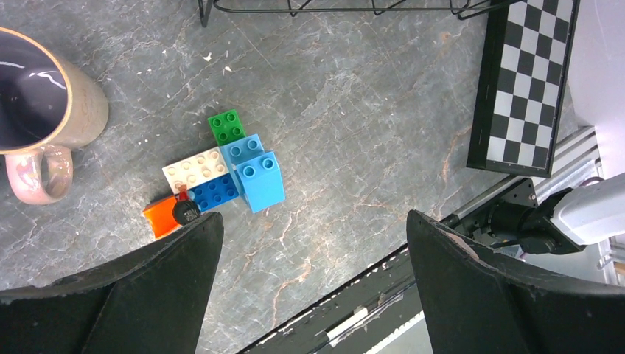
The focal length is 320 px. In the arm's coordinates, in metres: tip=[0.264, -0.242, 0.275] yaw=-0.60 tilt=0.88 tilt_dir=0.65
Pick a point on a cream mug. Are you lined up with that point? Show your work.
Cream mug: at (53, 99)
Where the gripper would land, going straight down: (262, 192)
Gap right in the picture ≈ -0.184 m
Gap up in the picture ≈ 0.088 m
Picture right, in the arm's axes = (cos(yaw), sin(yaw)) = (cos(-0.60), sin(-0.60)) = (0.825, -0.565)
Picture up, in the arm's axes = (-sin(yaw), cos(yaw)) = (0.565, 0.825)
Move = gap right × picture right + gap up × picture up = -0.184 × (0.825, -0.565) + 0.088 × (0.565, 0.825) = (-0.102, 0.177) m
Goal = tip + move = (0.264, -0.242) + (-0.102, 0.177) = (0.162, -0.065) m
Length of the move = √((-0.102)² + 0.177²) = 0.204 m
Lined up (within 0.02 m)? 0.204 ≥ 0.02, so no
